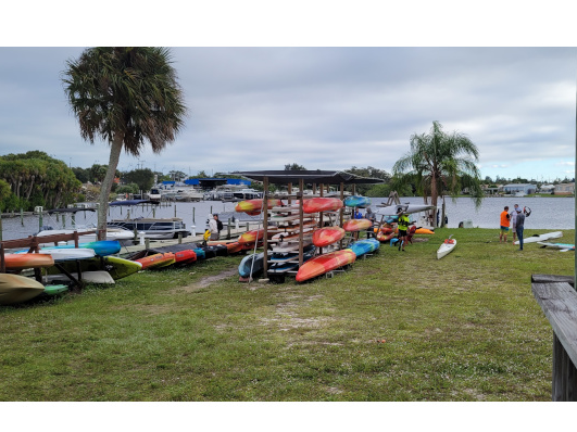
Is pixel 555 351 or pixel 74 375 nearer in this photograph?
pixel 555 351

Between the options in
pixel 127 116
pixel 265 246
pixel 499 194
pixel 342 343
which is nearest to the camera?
pixel 342 343

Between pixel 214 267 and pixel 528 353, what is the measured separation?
9.40 m

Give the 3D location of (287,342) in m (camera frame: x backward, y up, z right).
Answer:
(-6.03, -1.66, -0.01)

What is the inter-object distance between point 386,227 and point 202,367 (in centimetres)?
1451

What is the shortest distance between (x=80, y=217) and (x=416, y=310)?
41069mm

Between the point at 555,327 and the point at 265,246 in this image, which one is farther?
the point at 265,246

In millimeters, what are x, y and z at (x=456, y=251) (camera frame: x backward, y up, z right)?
(-14912, -1161, 5524)

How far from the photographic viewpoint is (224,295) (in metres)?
9.41

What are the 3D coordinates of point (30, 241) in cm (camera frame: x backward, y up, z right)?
(-957, -52, -516)

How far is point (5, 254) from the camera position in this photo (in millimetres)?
9626

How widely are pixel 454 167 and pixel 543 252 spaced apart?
12.3 metres

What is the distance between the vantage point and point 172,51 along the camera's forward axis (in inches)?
697

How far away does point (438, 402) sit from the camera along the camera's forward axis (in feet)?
12.6

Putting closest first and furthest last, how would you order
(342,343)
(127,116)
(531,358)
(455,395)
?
1. (455,395)
2. (531,358)
3. (342,343)
4. (127,116)

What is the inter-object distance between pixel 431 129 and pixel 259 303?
20.5m

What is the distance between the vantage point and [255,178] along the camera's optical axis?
11189 mm

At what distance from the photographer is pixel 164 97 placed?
17.7 meters

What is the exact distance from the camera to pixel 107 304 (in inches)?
348

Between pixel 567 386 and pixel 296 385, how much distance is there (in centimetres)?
286

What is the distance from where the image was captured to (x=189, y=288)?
1043cm

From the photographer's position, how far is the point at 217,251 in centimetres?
1496

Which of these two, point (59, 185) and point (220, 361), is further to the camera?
point (59, 185)
